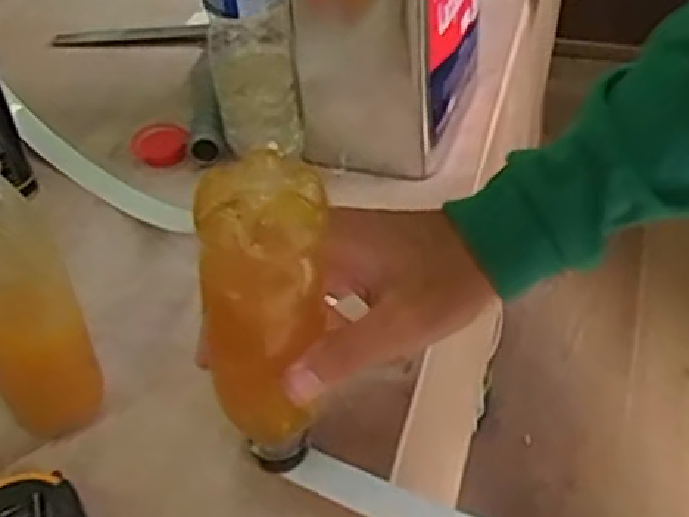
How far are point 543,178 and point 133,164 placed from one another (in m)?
0.359

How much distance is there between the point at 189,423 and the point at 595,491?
80.1 cm

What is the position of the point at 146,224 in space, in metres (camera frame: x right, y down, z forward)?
(-0.137, -0.024, 0.618)

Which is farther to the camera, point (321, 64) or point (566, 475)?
point (566, 475)

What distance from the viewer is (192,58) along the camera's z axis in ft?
2.550

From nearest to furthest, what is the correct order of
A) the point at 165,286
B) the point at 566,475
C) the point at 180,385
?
the point at 180,385 < the point at 165,286 < the point at 566,475

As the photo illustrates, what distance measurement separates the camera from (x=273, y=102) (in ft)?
2.075

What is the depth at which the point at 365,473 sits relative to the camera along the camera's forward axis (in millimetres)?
458

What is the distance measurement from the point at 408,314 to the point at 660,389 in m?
0.943

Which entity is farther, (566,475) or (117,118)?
(566,475)

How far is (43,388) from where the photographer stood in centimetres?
44.9

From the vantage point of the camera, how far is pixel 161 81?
0.752 metres

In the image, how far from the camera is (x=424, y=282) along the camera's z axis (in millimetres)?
394

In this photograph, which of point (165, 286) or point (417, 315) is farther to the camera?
point (165, 286)

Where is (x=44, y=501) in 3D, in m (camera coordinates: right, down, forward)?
(-0.137, 0.111, 0.416)

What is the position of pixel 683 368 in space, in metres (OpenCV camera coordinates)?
(0.474, 0.154, 1.244)

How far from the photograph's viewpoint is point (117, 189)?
0.637 metres

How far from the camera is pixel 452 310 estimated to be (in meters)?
0.395

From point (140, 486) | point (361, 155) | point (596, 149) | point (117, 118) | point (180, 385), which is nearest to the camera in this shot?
point (596, 149)

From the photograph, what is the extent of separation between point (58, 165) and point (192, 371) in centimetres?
22.1

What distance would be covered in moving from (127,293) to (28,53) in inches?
13.25

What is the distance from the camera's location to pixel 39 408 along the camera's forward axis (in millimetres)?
456

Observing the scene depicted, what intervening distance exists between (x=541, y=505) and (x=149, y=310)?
757mm
